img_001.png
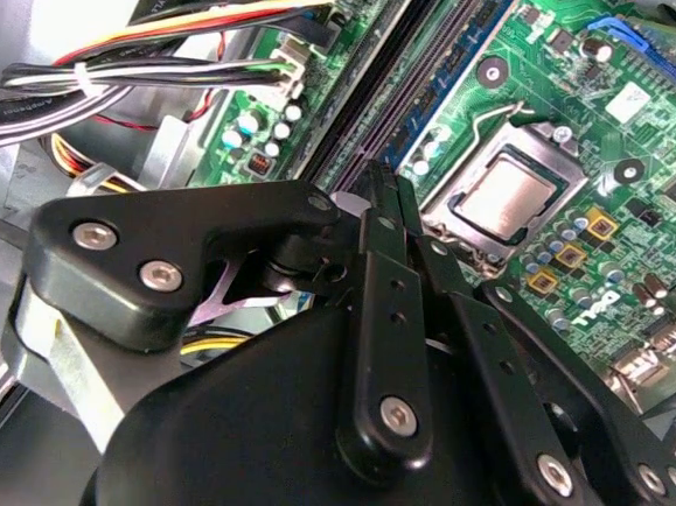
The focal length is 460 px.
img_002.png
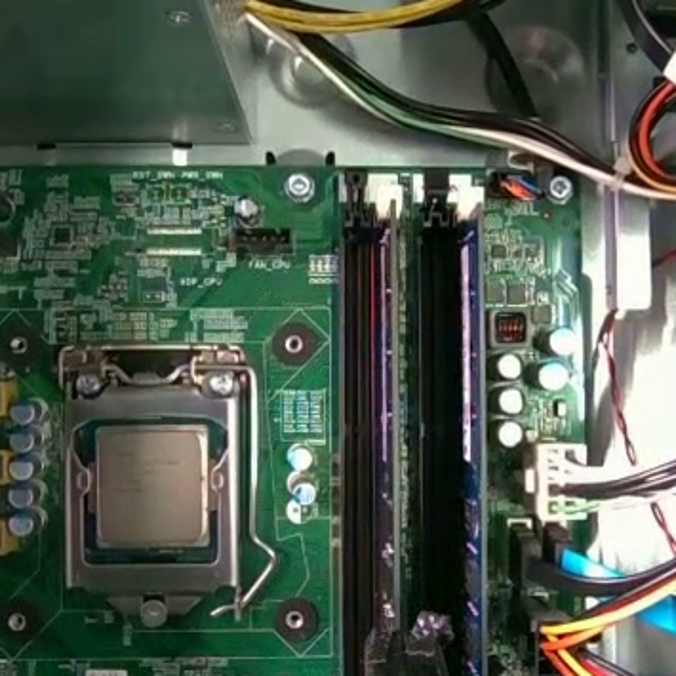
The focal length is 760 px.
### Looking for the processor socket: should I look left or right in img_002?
left

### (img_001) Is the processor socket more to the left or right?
right

